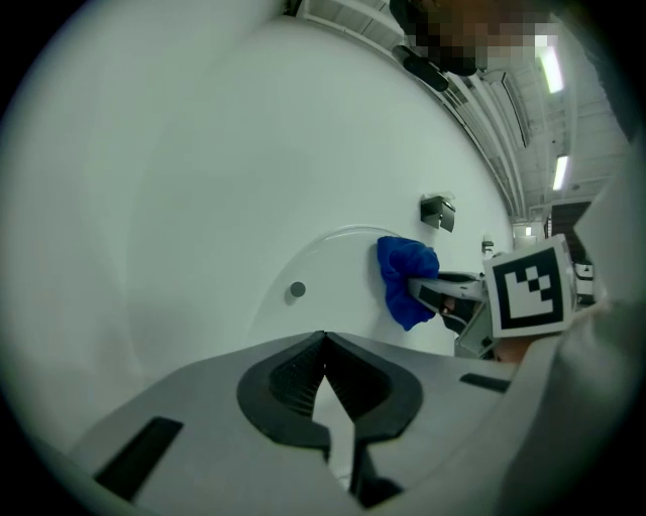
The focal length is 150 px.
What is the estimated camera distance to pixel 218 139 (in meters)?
0.328

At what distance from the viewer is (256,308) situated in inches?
15.05

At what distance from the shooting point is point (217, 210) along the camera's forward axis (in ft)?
1.123

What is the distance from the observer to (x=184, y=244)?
1.016 ft

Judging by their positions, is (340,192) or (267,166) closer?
(267,166)

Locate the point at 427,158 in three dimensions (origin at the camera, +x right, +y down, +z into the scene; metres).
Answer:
(0.606, -0.578, 0.693)

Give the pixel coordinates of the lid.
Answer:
[323, 273]

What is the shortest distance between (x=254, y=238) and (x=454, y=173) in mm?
1379

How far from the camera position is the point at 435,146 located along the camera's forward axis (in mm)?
752

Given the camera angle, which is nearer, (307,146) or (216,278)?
(216,278)

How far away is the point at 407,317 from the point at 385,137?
2.471 ft

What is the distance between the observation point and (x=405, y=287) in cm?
20.6

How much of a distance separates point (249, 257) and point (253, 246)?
0.031 meters

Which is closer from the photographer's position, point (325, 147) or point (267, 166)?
point (267, 166)

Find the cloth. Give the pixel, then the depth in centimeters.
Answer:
[404,277], 20.3 centimeters

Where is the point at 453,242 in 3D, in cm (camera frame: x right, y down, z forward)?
(81.3, -9.6, 77.9)

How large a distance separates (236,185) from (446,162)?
1.284 meters

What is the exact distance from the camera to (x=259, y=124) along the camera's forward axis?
1.216 ft

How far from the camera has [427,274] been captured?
176mm
